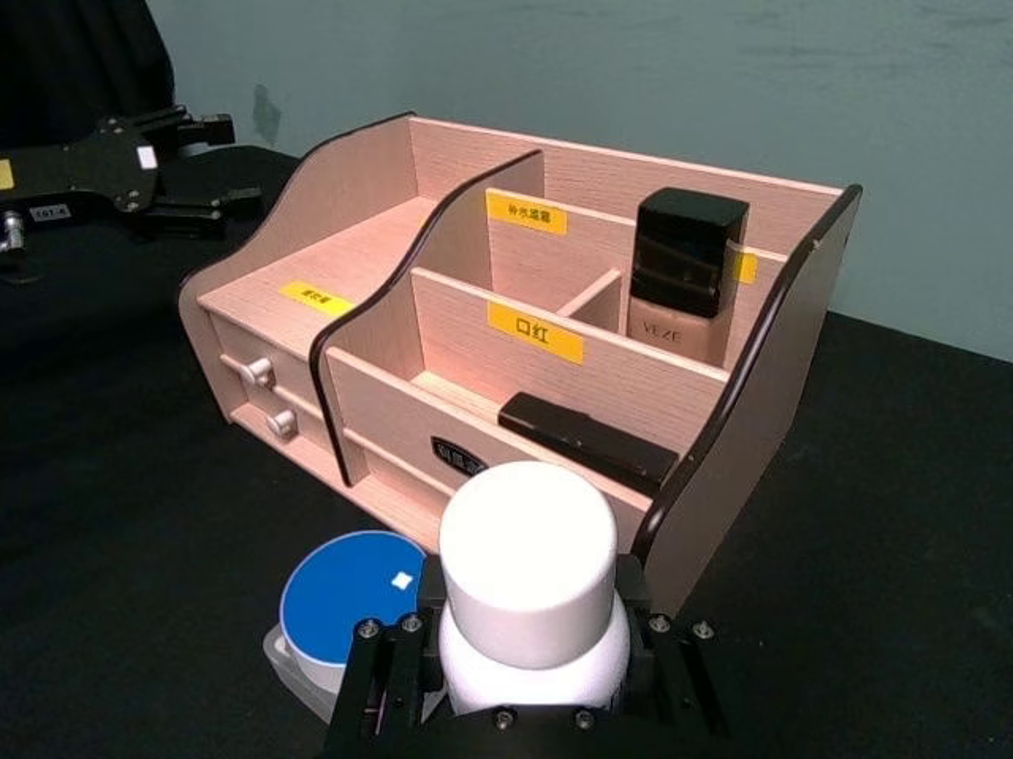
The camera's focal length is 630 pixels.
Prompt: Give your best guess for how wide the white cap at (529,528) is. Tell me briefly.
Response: Probably around 3.2 centimeters.

